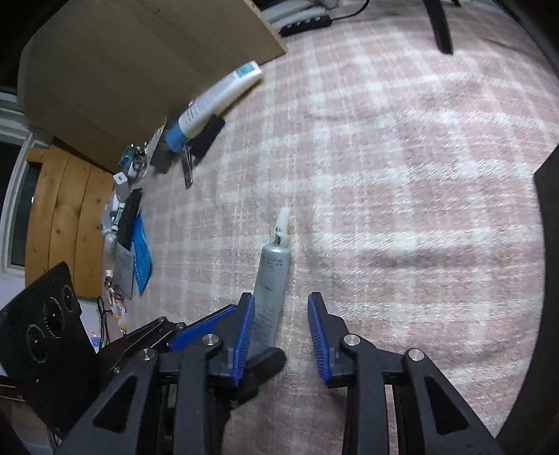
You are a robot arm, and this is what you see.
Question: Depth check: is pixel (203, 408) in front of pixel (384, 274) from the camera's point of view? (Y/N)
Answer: Y

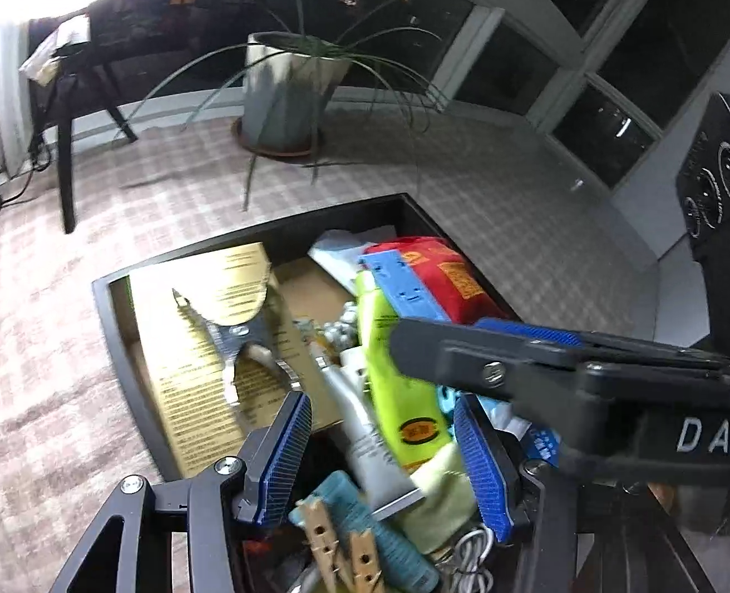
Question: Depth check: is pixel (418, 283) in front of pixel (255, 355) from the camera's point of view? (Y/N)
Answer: N

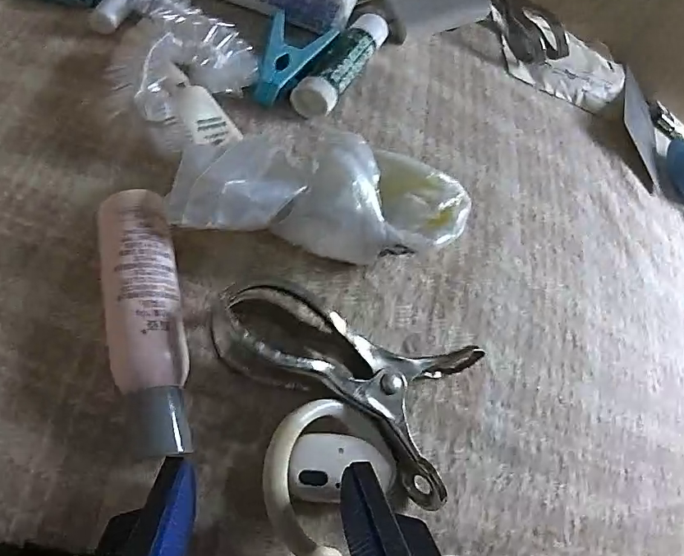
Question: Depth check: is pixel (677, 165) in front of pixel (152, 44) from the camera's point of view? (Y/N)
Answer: N

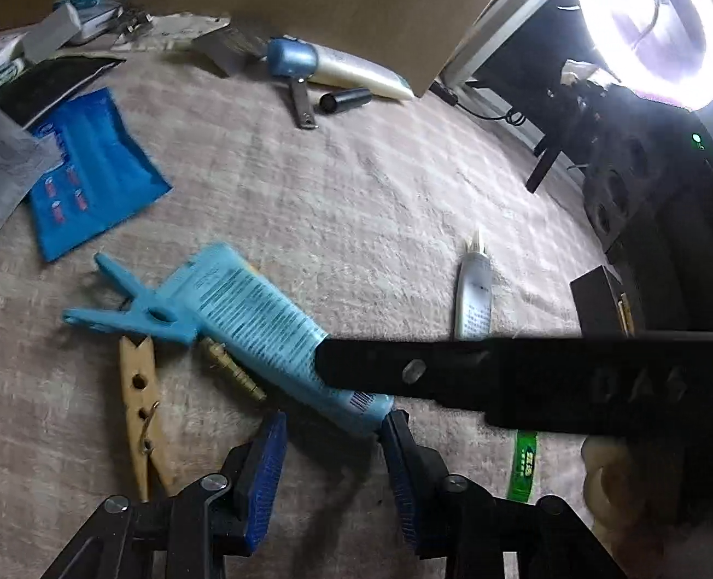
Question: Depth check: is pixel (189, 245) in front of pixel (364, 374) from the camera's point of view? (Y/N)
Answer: N

